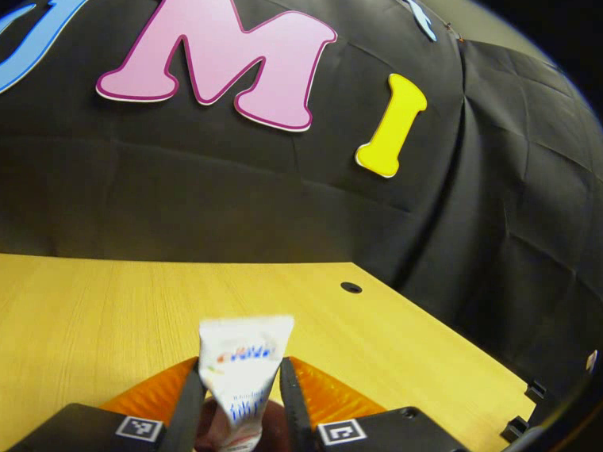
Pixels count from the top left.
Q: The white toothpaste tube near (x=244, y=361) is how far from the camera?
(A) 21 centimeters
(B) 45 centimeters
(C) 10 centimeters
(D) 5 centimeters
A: C
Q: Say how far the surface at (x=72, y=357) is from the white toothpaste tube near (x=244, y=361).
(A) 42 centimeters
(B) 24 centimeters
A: B
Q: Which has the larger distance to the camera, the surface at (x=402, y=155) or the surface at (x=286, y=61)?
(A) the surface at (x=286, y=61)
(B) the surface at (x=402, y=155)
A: B
